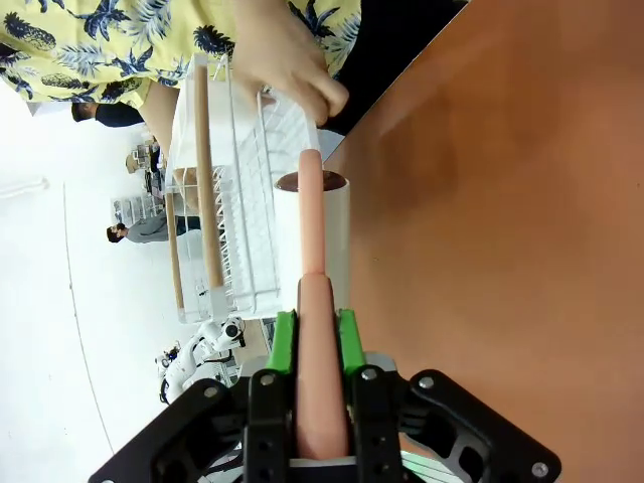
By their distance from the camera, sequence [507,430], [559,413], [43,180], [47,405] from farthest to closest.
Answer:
1. [43,180]
2. [47,405]
3. [559,413]
4. [507,430]

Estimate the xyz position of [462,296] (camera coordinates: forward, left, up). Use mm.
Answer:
(450, -183, -62)

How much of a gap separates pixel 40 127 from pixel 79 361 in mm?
3328

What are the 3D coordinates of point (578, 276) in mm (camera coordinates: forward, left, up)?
(297, -253, -27)

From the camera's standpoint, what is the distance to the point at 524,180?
1.111 feet

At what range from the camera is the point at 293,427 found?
0.358 feet

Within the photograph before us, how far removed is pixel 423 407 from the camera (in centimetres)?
10.6

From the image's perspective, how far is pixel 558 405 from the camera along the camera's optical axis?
0.322m

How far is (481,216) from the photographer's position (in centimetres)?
40.3

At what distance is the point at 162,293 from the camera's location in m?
4.935

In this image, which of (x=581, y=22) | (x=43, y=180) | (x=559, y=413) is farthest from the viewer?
(x=43, y=180)

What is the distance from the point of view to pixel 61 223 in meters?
4.414

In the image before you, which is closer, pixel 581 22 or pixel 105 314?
pixel 581 22

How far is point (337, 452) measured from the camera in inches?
3.88

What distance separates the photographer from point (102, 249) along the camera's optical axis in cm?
464.6

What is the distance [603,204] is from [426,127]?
258 mm

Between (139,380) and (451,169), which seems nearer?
(451,169)

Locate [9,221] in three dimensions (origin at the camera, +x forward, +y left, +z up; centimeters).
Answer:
(395.2, 466.6, 39.9)

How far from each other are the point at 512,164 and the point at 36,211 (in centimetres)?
594.6

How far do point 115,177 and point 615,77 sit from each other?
5.980m

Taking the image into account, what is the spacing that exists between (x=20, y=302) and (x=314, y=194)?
5.657 meters

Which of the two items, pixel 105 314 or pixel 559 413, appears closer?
pixel 559 413

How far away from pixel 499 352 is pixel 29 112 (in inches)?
219.90
